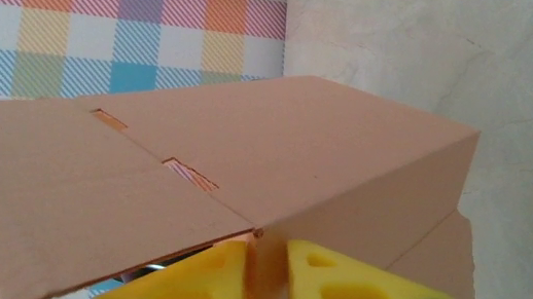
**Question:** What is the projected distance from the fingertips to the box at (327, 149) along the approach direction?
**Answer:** ~4.7 centimetres.

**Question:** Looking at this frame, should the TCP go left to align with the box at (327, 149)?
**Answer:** No.

